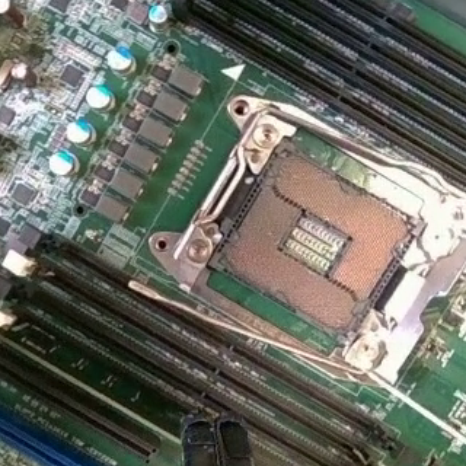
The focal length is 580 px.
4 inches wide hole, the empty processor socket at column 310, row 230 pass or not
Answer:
yes
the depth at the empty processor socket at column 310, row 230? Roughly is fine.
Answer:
21 centimeters
